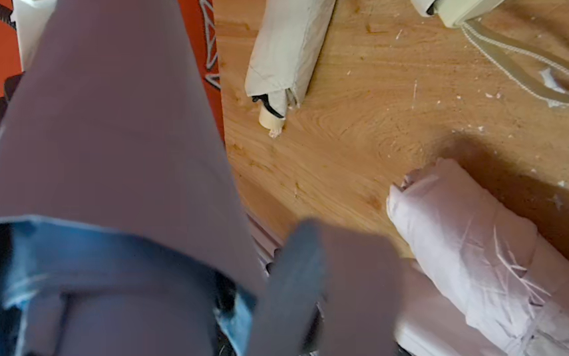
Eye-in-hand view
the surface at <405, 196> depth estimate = 33.4cm
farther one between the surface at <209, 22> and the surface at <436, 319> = the surface at <209, 22>
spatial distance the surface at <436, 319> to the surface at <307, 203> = 21.5cm
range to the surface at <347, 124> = 45.4cm
